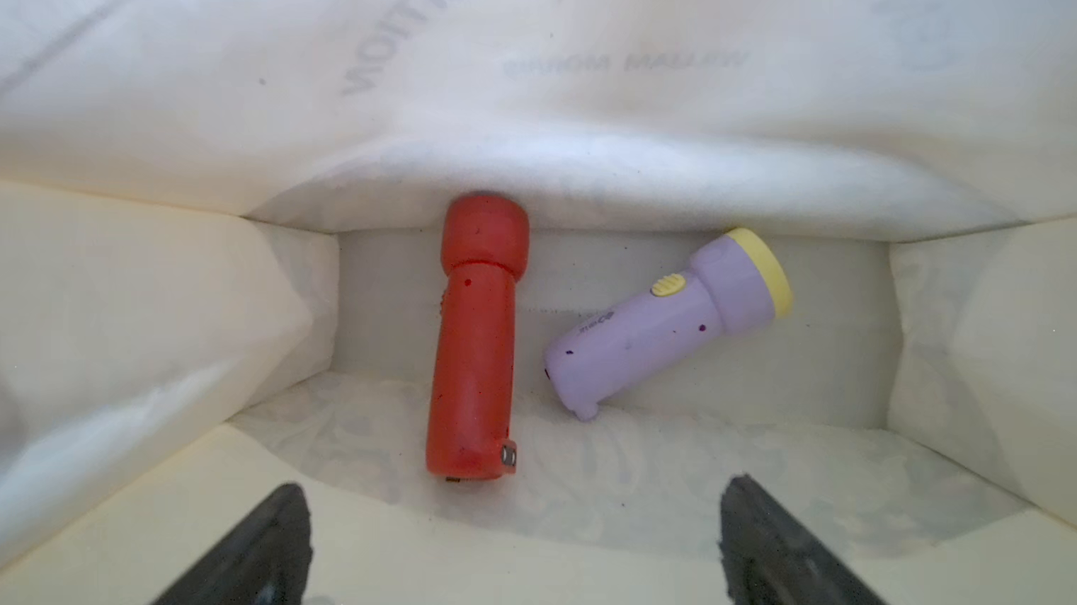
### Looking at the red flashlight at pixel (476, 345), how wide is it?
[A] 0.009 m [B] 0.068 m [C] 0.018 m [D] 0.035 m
[D] 0.035 m

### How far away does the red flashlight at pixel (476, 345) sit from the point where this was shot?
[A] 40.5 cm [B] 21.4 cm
[B] 21.4 cm

